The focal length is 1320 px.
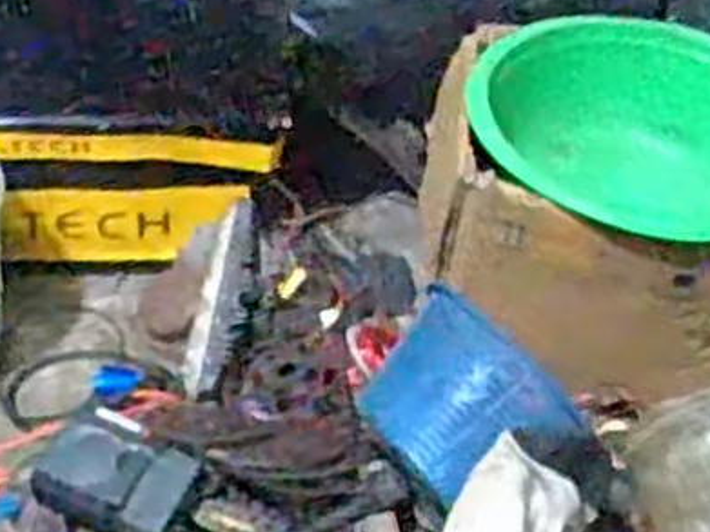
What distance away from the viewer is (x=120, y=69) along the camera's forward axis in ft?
3.397

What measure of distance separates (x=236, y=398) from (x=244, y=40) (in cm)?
28.8

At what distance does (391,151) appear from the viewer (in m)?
1.138

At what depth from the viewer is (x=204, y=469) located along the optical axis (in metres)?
0.911

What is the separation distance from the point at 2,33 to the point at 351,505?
17.54 inches

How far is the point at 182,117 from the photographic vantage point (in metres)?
1.057

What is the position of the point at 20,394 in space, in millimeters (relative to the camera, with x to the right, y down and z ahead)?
(-256, 99, 1008)

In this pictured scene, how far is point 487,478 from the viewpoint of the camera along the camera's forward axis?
80.3 cm

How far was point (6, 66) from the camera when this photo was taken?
1010mm

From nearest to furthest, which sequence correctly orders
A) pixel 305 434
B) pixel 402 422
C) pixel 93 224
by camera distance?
pixel 402 422, pixel 305 434, pixel 93 224

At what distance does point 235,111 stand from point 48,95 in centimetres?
14.9

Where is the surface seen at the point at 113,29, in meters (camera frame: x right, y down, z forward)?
(-0.189, -0.185, 1.026)

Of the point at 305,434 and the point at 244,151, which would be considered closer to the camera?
the point at 305,434

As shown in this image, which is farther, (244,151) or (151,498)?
(244,151)

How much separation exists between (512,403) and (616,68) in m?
0.321

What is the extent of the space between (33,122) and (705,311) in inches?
20.93

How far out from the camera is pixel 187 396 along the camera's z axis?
0.984 m

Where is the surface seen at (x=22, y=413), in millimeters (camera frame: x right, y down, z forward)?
(-254, 112, 1006)

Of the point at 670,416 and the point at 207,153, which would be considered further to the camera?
the point at 207,153

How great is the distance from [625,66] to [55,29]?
44.3 centimetres

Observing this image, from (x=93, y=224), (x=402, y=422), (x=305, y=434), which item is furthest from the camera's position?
(x=93, y=224)

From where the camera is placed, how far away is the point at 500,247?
963mm

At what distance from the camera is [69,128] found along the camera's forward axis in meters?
1.040
